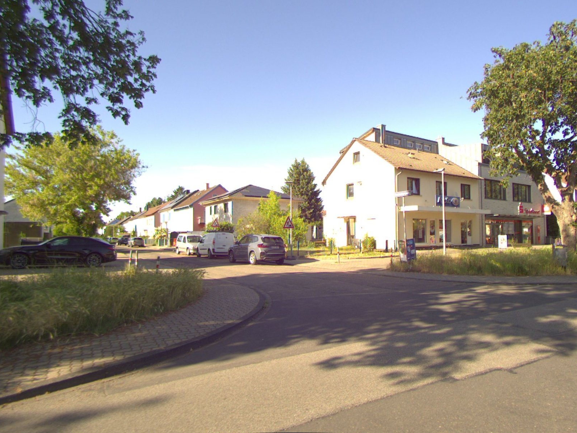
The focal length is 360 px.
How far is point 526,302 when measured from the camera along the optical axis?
7.45m

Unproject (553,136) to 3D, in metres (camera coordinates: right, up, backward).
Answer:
(12.97, 3.72, -17.12)

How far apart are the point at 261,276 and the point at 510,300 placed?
294 inches

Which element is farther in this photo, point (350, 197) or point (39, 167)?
point (39, 167)

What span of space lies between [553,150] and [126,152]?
35589 mm

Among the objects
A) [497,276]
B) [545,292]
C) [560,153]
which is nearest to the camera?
[545,292]

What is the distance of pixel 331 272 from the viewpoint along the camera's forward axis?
13229mm

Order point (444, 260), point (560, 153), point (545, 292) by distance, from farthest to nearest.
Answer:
point (560, 153) > point (444, 260) > point (545, 292)

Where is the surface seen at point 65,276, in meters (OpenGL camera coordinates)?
(-4.06, -1.05, -6.53)

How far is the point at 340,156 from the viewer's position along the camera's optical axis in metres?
31.7

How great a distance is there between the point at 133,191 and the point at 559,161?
37130 millimetres

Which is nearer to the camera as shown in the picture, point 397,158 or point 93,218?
point 397,158

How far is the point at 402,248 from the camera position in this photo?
14.7 metres

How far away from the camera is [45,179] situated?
3445cm

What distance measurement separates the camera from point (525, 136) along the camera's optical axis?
14.2m

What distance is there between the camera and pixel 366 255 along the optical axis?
21053 millimetres

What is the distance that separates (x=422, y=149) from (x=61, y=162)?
3349cm

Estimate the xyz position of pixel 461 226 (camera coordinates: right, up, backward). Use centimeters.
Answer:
(1559, -88, -3173)

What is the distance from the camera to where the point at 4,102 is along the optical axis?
739 centimetres

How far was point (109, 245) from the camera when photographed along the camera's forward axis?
1766 cm

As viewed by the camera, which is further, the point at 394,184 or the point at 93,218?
the point at 93,218

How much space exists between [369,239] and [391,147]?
10.1 m

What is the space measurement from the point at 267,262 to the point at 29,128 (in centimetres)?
1137
